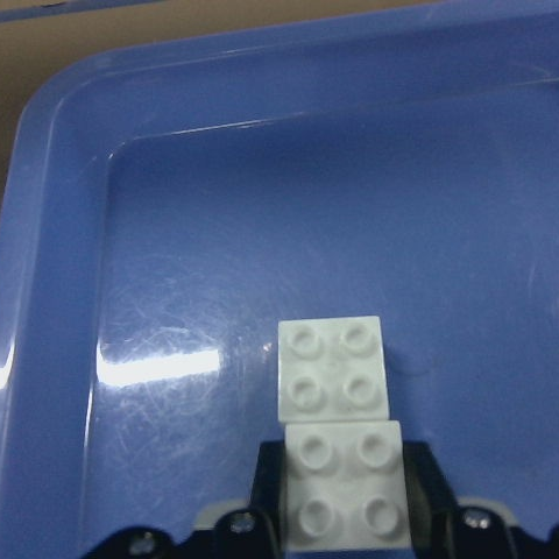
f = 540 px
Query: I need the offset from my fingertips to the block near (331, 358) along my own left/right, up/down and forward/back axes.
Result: The end effector reaches the block near (331, 358) with its fingertips after moving 0.4 centimeters to the left, 3.3 centimeters up and 0.7 centimeters forward.
